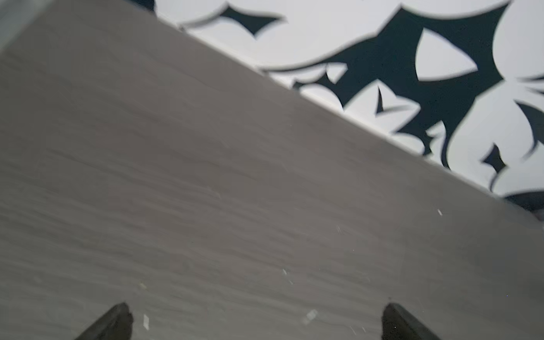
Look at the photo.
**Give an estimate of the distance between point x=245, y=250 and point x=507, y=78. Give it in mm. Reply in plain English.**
The segment joining point x=245, y=250 and point x=507, y=78 has a length of 503 millimeters.

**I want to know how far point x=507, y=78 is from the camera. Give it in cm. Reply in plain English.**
Along the camera's viewing axis, point x=507, y=78 is 46 centimeters out.

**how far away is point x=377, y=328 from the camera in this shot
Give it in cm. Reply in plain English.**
In camera coordinates, point x=377, y=328 has a depth of 36 centimeters.

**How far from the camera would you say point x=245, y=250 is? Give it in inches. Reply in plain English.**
Measured from the camera, point x=245, y=250 is 12 inches away.

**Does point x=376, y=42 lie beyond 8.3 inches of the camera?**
Yes.

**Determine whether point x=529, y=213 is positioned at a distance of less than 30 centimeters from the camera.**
No.

